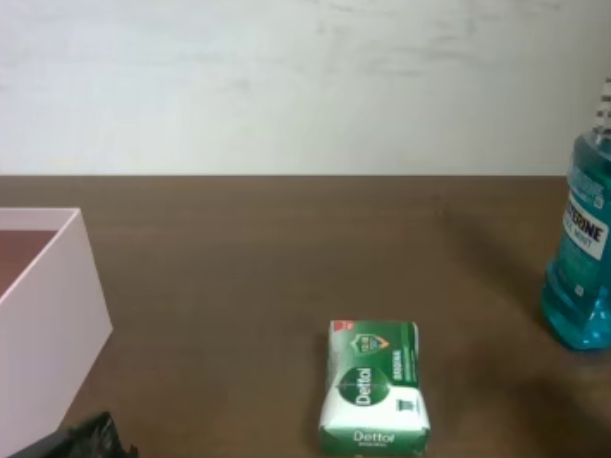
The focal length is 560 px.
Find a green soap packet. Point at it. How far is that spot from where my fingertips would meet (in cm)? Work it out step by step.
Where the fingertips would meet: pixel (388, 442), depth ≈ 9.5 cm
Green soap packet: pixel (372, 426), depth ≈ 28.4 cm
Ahead = object depth - fingertip depth = 28.4 - 9.5 = 18.9 cm
Right of the fingertips ≈ -0.8 cm
Down from the fingertips ≈ 6.1 cm
Straight-line distance = √(ahead² + right² + down²) = √(18.9² + (-0.8)² + 6.1²) = 19.9 cm
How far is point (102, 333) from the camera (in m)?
0.365
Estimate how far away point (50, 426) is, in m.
0.287
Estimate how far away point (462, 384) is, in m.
0.348
